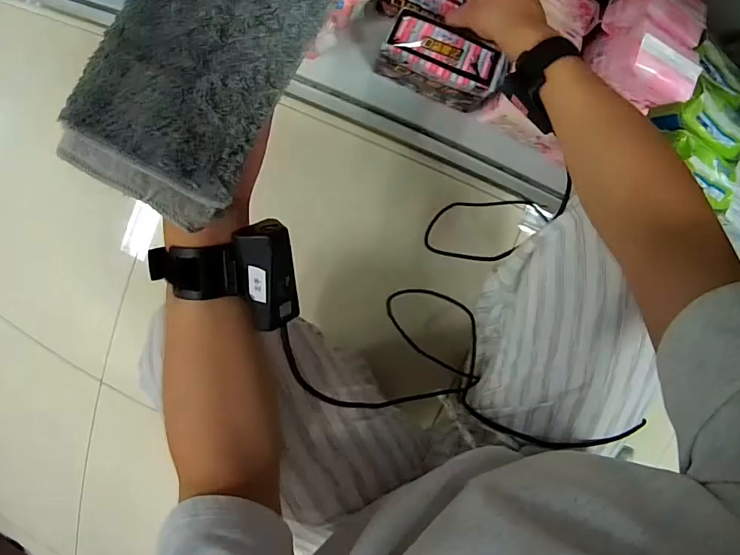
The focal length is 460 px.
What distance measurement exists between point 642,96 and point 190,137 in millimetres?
456

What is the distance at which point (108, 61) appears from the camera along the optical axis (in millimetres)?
225

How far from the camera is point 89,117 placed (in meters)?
0.226

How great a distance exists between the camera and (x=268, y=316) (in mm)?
296

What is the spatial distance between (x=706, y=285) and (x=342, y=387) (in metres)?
0.322

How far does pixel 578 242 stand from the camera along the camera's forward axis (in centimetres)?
38.3

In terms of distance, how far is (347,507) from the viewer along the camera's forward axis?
0.433m

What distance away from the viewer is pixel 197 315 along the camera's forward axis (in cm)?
30.2

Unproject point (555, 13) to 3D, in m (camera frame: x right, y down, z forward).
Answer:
(0.229, -0.316, 0.463)

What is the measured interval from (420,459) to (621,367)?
0.810 ft

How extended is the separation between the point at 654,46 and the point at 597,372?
1.096ft

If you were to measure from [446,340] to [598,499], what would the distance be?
565 millimetres

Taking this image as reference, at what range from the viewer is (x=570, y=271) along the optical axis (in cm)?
38.8

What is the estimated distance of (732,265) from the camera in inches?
9.56

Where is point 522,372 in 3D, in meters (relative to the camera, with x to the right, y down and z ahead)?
(0.151, 0.098, 0.441)

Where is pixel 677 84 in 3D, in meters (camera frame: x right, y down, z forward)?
(0.325, -0.191, 0.374)

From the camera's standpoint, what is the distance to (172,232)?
29.6 cm
